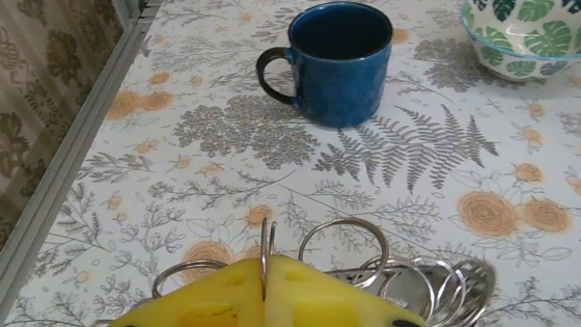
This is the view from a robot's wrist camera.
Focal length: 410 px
To reach the bowl at (527, 30), which vertical direction in the picture must the blue mug travel? -> up
Left or right: which way does the blue mug travel to reach the bowl at (527, 30) in this shot? -> right
Does the blue mug come in wider than 5 centimeters? (Y/N) -> Y
